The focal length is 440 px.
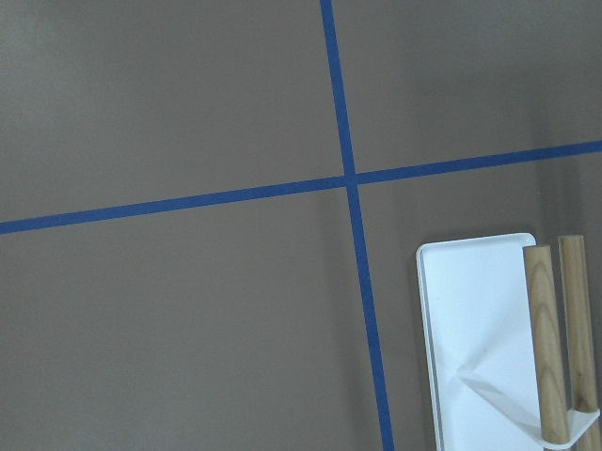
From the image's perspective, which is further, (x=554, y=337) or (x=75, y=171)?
(x=75, y=171)

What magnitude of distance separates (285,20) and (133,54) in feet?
0.457

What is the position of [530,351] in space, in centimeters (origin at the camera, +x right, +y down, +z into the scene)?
(20.6, 11.1, 39.2)

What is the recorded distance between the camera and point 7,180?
386 mm

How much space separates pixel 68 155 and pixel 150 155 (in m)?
0.073

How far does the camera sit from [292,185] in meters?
0.392

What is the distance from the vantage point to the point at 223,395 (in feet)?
1.279

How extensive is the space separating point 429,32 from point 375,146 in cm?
11.4

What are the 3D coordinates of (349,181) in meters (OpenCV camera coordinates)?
(0.043, -0.042, 0.393)

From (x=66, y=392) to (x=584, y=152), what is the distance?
51.4 centimetres

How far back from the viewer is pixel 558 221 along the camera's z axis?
15.65 inches

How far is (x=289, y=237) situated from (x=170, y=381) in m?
0.166

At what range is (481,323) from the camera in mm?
393

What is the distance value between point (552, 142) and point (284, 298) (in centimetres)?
28.2

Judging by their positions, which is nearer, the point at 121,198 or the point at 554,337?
the point at 554,337

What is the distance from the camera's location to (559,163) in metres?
0.398

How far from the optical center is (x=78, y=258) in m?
0.387

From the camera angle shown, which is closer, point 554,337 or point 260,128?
point 554,337

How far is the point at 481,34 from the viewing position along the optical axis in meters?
0.396

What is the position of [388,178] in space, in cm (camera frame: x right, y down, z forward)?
(7.9, -4.4, 39.4)

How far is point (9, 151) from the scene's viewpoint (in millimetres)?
386
